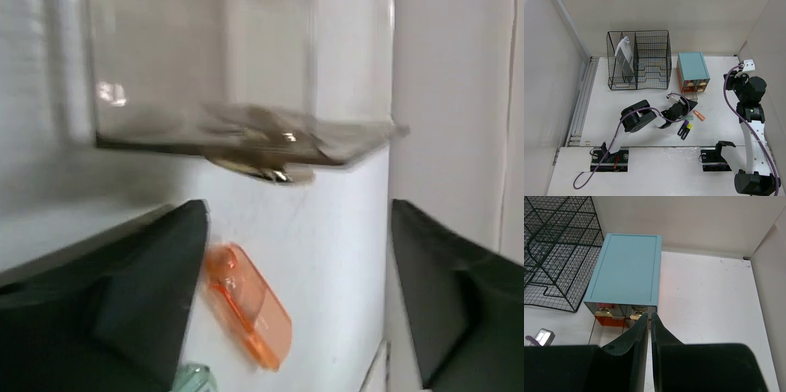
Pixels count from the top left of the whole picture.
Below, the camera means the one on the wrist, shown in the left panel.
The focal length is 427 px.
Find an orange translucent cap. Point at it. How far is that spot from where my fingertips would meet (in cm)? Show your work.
Where the fingertips would meet: pixel (295, 208), depth ≈ 14.9 cm
Orange translucent cap: pixel (246, 304), depth ≈ 17.7 cm
Ahead = object depth - fingertip depth = 17.7 - 14.9 = 2.8 cm
Right of the fingertips ≈ -2.1 cm
Down from the fingertips ≈ 4.4 cm
Total distance = √(ahead² + right² + down²) = √(2.8² + (-2.1)² + 4.4²) = 5.6 cm
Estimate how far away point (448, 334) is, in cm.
8.2
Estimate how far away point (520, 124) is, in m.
0.506
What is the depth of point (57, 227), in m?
0.104
